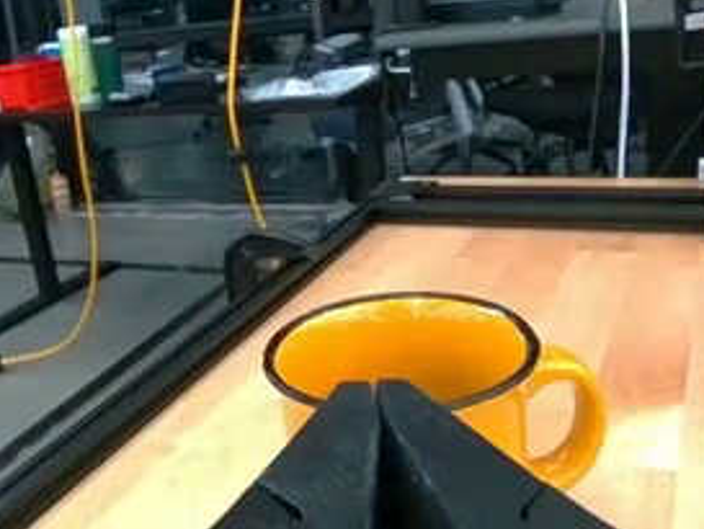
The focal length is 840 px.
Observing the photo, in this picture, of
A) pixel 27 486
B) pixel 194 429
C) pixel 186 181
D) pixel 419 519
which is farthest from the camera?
pixel 186 181

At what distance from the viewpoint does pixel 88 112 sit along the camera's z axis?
232.7 centimetres

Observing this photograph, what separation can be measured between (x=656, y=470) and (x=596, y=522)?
1.222ft

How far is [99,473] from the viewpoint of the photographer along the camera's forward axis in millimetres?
439

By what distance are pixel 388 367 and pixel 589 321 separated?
23.8 cm

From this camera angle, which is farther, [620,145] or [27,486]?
[620,145]

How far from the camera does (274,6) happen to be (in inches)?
138.19

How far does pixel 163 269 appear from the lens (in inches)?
131.31

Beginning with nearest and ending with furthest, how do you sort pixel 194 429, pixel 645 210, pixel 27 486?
1. pixel 27 486
2. pixel 194 429
3. pixel 645 210

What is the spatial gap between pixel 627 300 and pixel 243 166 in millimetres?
1703

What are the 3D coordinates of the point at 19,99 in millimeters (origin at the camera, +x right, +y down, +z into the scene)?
(-980, -484, 2392)

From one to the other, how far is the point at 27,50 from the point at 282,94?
7.513ft

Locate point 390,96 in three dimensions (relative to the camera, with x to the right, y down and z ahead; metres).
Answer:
(0.053, -0.244, 1.229)

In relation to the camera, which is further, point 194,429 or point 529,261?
point 529,261

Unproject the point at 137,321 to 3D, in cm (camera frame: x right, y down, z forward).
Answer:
(-74.5, 19.7, 284.3)

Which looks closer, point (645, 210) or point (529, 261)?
point (529, 261)

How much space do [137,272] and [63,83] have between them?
1.052 m

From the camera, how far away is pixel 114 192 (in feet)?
12.942

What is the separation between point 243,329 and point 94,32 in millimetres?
2105

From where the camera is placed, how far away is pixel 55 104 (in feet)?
7.833

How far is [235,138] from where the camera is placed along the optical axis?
7.026 feet

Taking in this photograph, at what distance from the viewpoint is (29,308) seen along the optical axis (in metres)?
2.966

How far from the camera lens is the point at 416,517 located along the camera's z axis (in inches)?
3.26
